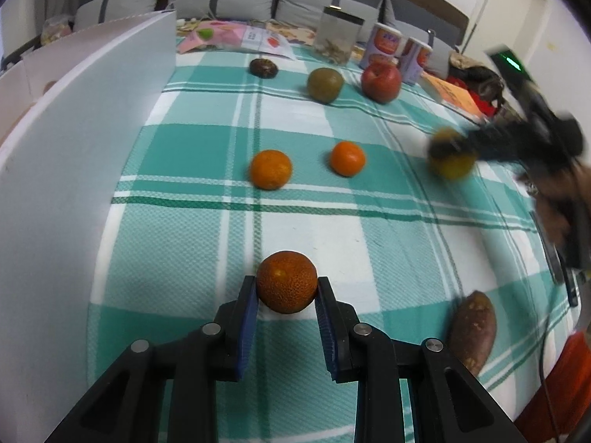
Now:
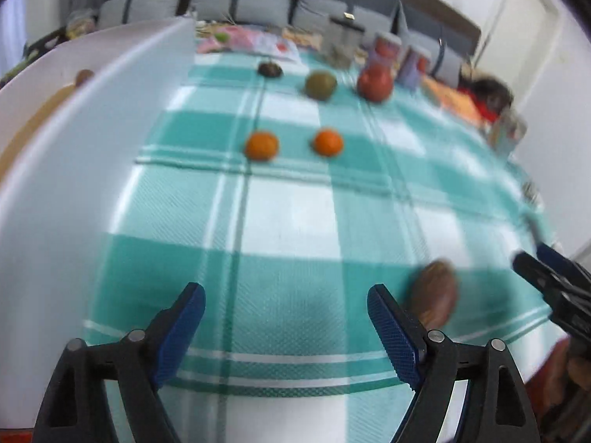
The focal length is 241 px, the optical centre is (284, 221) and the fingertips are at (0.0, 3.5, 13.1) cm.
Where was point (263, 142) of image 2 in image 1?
[272, 163]
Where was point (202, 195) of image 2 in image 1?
[203, 243]
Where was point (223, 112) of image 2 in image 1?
[215, 123]
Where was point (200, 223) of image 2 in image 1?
[205, 284]
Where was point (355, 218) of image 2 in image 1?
[389, 254]
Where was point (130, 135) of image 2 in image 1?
[103, 161]
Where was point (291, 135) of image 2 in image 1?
[300, 150]
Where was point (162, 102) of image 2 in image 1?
[140, 115]
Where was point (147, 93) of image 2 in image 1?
[121, 103]
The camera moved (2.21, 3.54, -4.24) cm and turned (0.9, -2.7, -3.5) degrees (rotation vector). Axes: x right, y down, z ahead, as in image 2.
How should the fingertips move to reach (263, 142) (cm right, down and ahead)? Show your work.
In image 1: (272, 163)
Lens distortion: too large to triangulate
Estimated depth ≈ 21.3 cm
Right of the camera ≈ -1.9 cm
Down from the camera ≈ -7.3 cm
From the fingertips = (right, down, depth) − fingertips = (-1.9, -7.3, 21.3) − (0.0, 3.5, 13.1) = (-1.9, -10.8, 8.2) cm
Between the fingers? no
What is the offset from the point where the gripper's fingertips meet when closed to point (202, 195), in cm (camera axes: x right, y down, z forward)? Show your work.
In image 1: (203, 243)
Lens distortion: small
With the camera's turn undone = (203, 243) rotated by (-0.9, 2.7, 3.5) degrees = (214, 242)
Shift in y = 242 − 195 = 47 px
Pixels from centre = 242 − 221 = 21 px
Depth = (focal length × move down − pixels from centre × move ahead) ÷ shift = (241 × 3.54 − 21 × (-4.24)) ÷ 47 = (853.14 − (-89.04)) ÷ 47 = 942.18 ÷ 47 = 20.0 cm
Right of the camera ≈ -7.1 cm
Down from the camera ≈ -2.3 cm
From the fingertips = (right, down, depth) − fingertips = (-7.1, -2.3, 20.0) − (0.0, 3.5, 13.1) = (-7.1, -5.8, 6.9) cm
Between the fingers? no
